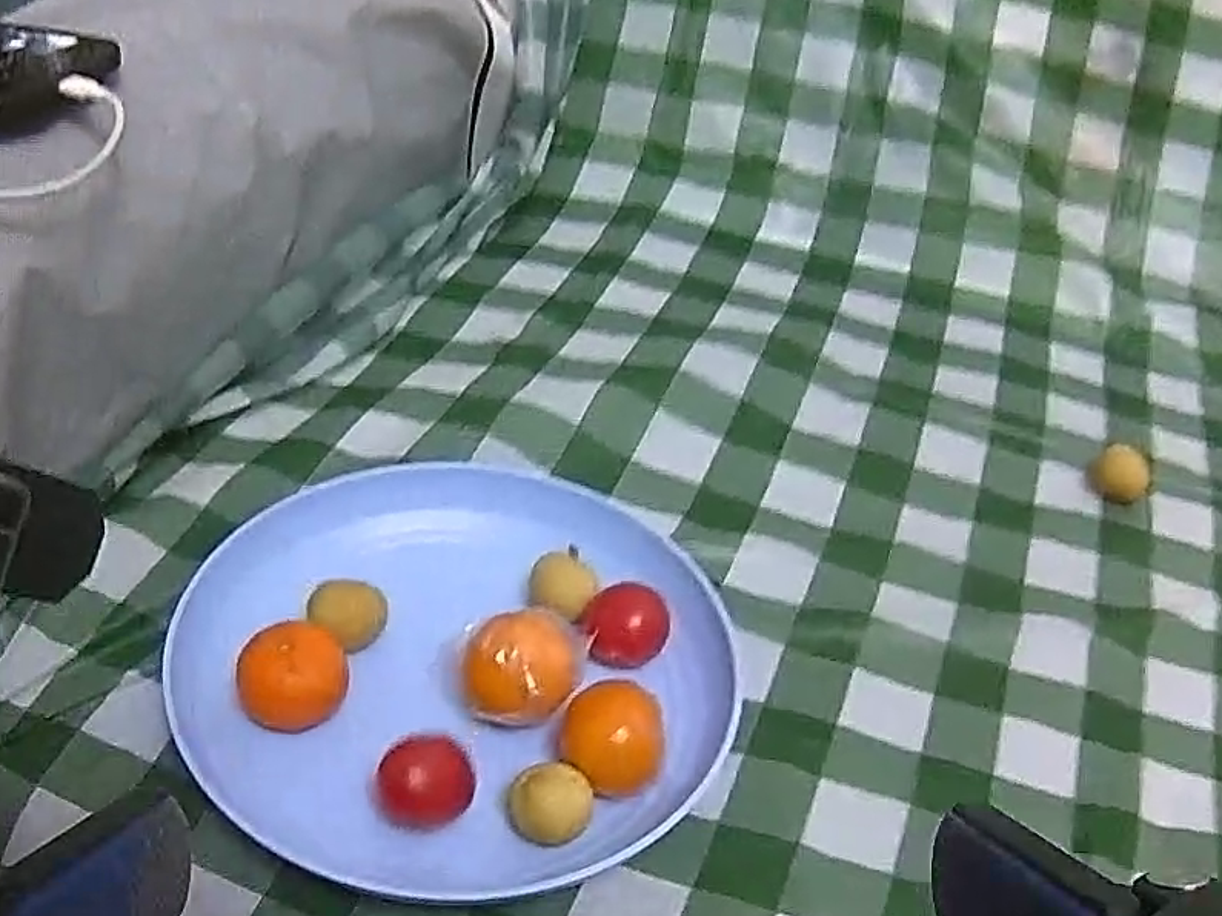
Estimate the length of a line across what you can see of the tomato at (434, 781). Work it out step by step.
Real size ≈ 3.0 cm
Edge pixels: (377, 781), (474, 781)
Apparent size = 474 − 377 = 97 px
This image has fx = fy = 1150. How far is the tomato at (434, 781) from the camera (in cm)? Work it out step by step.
Distance from the camera = focal length × real size / apparent size = 1150 × 3.0 / 97 = 35.6 cm
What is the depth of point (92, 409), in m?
0.442
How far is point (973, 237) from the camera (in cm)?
64.5
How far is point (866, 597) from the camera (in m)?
0.460
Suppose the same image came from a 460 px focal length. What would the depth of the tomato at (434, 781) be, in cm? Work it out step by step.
Distance from the camera = focal length × real size / apparent size = 460 × 3.0 / 97 = 14.2 cm
